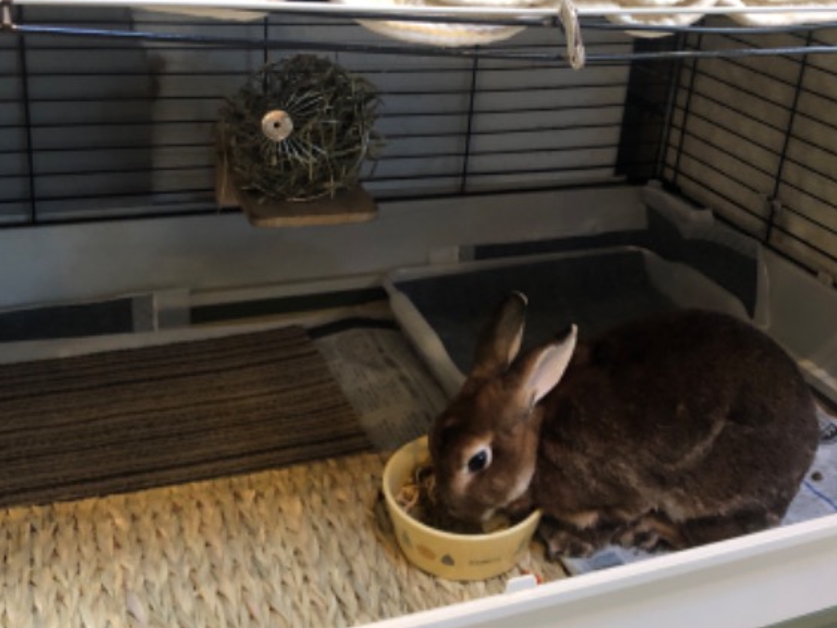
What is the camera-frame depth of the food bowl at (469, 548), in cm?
106.9
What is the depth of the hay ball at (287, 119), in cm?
141.6
